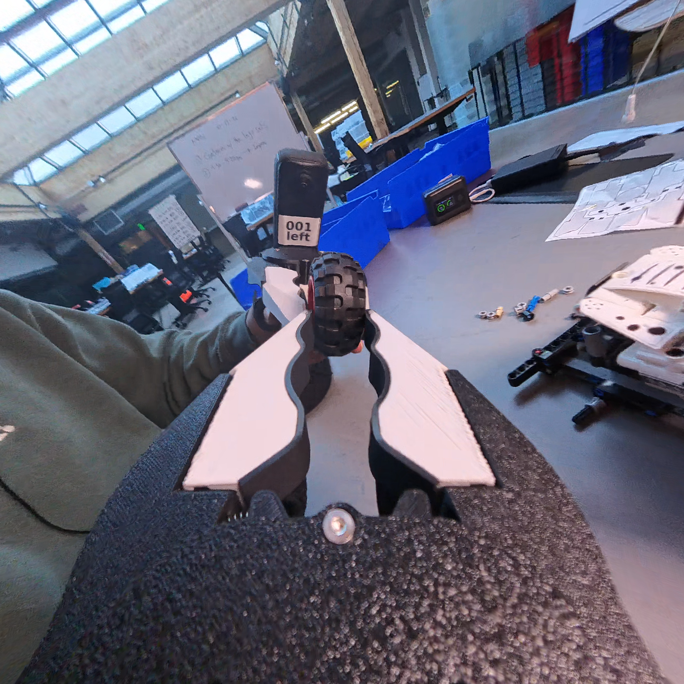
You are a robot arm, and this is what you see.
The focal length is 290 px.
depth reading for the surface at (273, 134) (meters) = 2.20
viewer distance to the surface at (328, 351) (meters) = 0.14
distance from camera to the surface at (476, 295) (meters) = 0.32
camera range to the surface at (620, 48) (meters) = 3.12
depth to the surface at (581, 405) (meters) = 0.18
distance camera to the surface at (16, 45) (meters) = 3.79
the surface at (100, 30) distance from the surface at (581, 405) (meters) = 6.92
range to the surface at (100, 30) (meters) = 4.07
